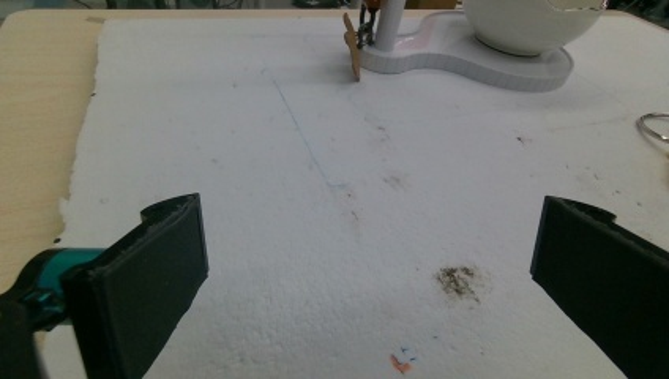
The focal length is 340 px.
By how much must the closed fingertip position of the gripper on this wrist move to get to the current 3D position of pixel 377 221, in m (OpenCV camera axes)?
(0.015, 0.011, 0.082)

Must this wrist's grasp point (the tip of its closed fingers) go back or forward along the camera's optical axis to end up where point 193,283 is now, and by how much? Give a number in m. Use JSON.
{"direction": "back", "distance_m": 0.032}

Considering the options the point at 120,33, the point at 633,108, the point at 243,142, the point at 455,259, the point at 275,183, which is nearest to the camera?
the point at 455,259

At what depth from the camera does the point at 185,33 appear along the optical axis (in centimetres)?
32.4

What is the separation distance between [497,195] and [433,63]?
171mm

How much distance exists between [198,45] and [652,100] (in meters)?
0.47

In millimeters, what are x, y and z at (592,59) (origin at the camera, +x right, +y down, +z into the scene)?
(320, -162, 422)

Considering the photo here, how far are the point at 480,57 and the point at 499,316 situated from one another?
0.27 m

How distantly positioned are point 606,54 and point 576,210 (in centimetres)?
50.3

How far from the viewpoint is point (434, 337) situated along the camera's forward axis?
0.15 m

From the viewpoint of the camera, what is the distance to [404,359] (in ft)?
0.48

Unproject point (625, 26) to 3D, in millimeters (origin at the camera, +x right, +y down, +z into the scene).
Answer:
(465, -261, 544)

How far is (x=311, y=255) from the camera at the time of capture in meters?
0.17

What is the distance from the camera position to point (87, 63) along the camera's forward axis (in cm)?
30.1

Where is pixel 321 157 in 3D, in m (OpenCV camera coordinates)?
(-0.009, -0.021, 0.227)

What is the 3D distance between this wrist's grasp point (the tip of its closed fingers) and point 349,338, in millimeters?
67

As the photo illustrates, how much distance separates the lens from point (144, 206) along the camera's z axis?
18.2 cm

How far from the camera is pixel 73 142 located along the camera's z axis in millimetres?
233

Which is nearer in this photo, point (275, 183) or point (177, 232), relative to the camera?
point (177, 232)

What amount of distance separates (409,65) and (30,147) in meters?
0.31

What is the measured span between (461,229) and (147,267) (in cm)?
17.4

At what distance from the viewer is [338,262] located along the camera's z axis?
174 millimetres

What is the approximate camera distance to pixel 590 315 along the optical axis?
0.07 metres

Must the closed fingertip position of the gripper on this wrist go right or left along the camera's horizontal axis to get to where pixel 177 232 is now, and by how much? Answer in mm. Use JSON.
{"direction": "left", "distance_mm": 44}

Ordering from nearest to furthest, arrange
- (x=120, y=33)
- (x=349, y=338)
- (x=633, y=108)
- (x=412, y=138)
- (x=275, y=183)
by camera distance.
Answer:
(x=349, y=338), (x=275, y=183), (x=412, y=138), (x=120, y=33), (x=633, y=108)

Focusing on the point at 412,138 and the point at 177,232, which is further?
the point at 412,138

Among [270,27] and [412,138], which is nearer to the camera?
[412,138]
